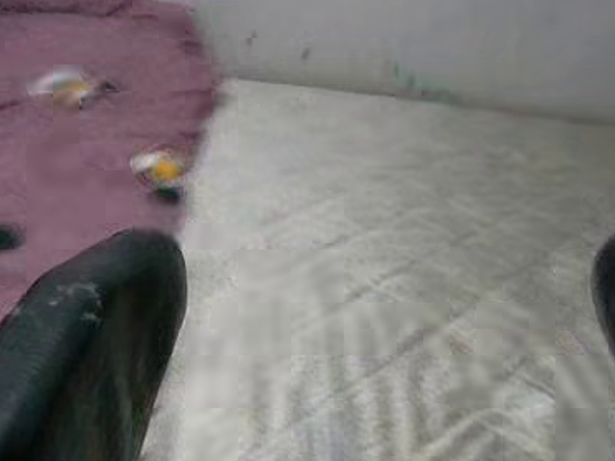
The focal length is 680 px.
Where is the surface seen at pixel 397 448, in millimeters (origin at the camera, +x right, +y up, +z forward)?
(79, -193, 595)

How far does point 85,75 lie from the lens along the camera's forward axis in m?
1.154

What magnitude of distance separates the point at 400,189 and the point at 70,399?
0.997m

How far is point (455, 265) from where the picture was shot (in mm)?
869

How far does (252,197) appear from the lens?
0.962 metres

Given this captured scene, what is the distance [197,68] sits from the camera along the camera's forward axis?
1.226m

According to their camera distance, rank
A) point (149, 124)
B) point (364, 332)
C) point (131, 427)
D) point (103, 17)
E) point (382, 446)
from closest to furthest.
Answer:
point (131, 427)
point (382, 446)
point (364, 332)
point (149, 124)
point (103, 17)

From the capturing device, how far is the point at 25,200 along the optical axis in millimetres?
841

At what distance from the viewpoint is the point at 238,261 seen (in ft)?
2.684

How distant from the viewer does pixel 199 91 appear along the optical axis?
118.4cm

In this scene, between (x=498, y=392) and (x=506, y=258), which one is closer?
(x=498, y=392)

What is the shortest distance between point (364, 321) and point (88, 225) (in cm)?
34.5

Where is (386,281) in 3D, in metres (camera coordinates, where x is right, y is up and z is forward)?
(0.095, -0.062, 0.819)

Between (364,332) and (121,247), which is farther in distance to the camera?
(364,332)

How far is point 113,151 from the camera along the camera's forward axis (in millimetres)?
952

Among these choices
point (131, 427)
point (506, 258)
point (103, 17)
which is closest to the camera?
point (131, 427)

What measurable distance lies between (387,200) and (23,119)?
1.796 ft

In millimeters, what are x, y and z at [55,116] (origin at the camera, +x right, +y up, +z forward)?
(-380, 172, 1034)

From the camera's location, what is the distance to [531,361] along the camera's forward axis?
2.360 ft

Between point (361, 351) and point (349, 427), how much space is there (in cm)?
10.8

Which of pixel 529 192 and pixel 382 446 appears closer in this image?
pixel 382 446

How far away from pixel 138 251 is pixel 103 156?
2.928 ft

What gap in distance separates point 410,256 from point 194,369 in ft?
1.127
